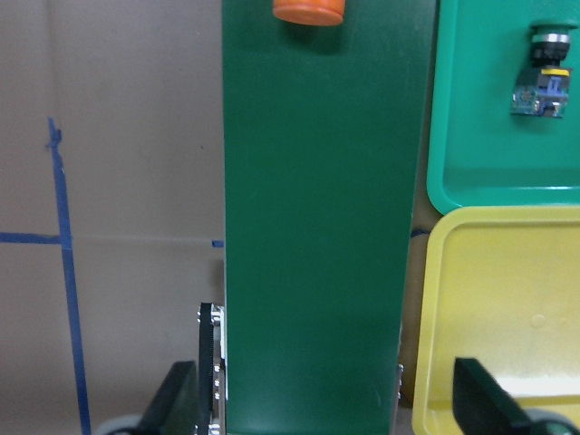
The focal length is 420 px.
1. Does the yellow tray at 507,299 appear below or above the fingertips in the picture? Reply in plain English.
The yellow tray at 507,299 appears above the fingertips in the picture.
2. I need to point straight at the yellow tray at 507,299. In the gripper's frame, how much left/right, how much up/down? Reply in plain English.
The in-plane displacement from the gripper axis to the yellow tray at 507,299 amounts to 20.9 cm to the right and 5.1 cm down.
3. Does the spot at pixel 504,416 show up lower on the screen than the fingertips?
Yes.
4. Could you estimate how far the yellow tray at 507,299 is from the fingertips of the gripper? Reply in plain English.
The yellow tray at 507,299 lies roughly 34.1 cm from the fingertips.
